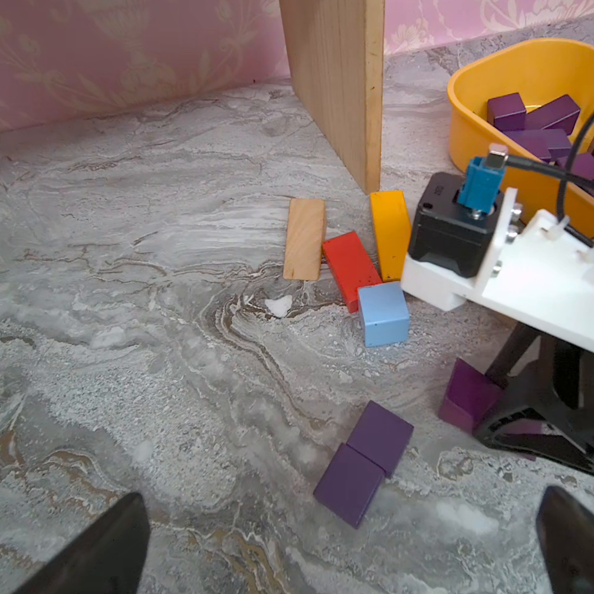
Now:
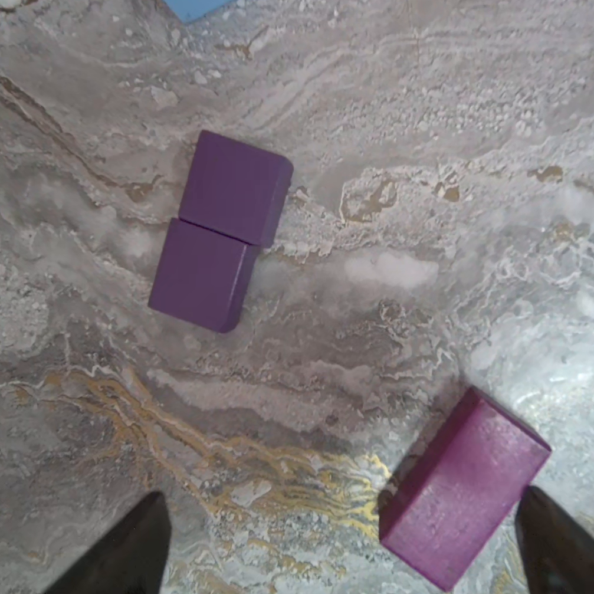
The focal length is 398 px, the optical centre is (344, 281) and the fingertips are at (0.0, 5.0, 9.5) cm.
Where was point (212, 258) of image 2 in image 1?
[361, 473]
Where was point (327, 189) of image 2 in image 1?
[430, 452]
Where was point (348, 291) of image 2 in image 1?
[436, 525]
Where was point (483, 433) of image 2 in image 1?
out of view
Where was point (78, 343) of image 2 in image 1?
[246, 511]
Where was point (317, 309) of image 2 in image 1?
[414, 533]
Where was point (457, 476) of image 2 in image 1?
out of view
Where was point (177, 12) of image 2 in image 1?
[366, 341]
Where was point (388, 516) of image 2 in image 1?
out of view
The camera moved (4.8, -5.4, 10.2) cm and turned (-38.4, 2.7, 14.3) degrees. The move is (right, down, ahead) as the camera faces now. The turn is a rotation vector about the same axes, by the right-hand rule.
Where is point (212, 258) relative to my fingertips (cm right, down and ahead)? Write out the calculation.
In image 1: (361, 473)
Lens distortion: small
Without the rotation = (361, 473) rotated by (38.4, -2.7, -14.3) degrees = (352, 187)
Parallax in x = 352 - 212 = 140 px
Pixels from centre = 352 - 344 = 8 px
Depth = (focal length * move right - pixels from centre * move ahead) / parallax = (398 * 4.8 - 8 * 10.2) / 140 = (1910.4 - 81.6) / 140 = 1828.8 / 140 = 13.1 cm
Right of the camera = (x - centre x) * depth / focal length = (212 - 344) * 13.1 / 398 = -4.3 cm
Down from the camera = (y - centre y) * depth / focal length = (258 - 281) * 13.1 / 398 = -0.8 cm
From the fingertips = (right, down, depth) - fingertips = (-4.3, -0.8, 13.1) - (0.0, 5.0, 9.5) = (-4.3, -5.8, 3.6) cm
Would closing now pinch that exact spot? no
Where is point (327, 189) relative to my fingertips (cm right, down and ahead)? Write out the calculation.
In image 1: (430, 452)
Lens distortion: small
Without the rotation = (430, 452) rotated by (38.4, -2.7, -14.3) degrees = (412, 152)
Parallax in x = 412 - 327 = 85 px
Pixels from centre = 412 - 344 = 68 px
Depth = (focal length * move right - pixels from centre * move ahead) / parallax = (398 * 4.8 - 68 * 10.2) / 85 = (1910.4 - 693.6) / 85 = 1216.8 / 85 = 14.3 cm
Right of the camera: about -0.6 cm
Down from the camera: about -3.1 cm
From the fingertips = (right, down, depth) - fingertips = (-0.6, -3.1, 14.3) - (0.0, 5.0, 9.5) = (-0.6, -8.1, 4.8) cm
Would closing now pinch that exact spot? no
